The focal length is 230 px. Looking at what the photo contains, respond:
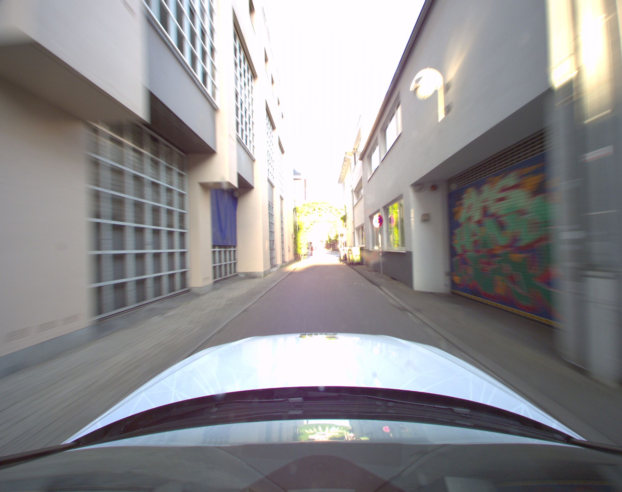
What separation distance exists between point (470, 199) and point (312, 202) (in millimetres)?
21852

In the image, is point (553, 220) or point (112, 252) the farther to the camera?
point (112, 252)

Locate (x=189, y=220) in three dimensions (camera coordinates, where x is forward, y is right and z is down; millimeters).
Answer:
(7542, -4062, -763)

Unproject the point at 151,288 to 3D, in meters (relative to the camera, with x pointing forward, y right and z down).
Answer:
(5.76, -4.05, 1.07)

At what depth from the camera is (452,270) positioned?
683 cm

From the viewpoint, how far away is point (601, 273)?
2.48m

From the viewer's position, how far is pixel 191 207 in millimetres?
7562

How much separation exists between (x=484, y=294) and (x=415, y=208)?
315 cm

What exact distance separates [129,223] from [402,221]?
839cm

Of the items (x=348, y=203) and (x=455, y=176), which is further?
(x=348, y=203)

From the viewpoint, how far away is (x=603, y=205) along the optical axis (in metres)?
2.46

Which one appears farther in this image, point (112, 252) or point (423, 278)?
point (423, 278)

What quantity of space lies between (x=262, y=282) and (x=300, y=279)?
197 centimetres

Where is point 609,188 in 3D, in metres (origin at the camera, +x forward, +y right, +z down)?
(2.41, 3.04, -0.57)

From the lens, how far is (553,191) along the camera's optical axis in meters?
2.98

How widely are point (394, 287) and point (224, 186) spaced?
686 cm

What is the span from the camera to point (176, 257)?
6891 millimetres

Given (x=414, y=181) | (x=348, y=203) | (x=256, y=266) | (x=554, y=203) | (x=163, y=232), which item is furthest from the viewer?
(x=348, y=203)

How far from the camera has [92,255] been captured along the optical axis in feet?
12.9

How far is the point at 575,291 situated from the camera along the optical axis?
2690mm

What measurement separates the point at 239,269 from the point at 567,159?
11712mm

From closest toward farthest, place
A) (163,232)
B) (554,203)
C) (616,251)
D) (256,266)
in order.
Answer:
(616,251)
(554,203)
(163,232)
(256,266)

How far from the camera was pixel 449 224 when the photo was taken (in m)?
6.93
